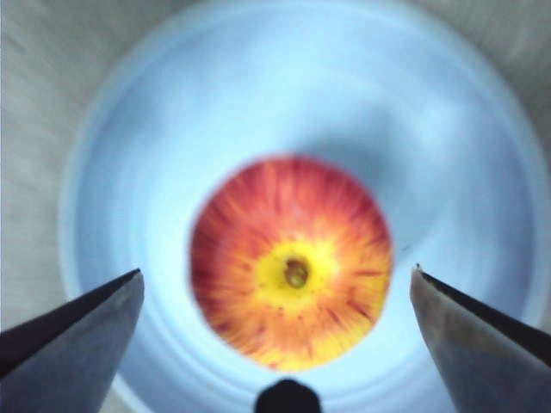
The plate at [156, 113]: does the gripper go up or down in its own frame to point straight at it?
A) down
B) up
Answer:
B
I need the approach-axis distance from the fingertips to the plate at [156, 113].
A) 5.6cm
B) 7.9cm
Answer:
B
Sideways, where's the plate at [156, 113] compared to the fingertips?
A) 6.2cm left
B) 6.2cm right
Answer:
A
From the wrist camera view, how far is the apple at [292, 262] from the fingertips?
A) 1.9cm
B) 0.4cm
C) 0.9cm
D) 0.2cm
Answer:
A
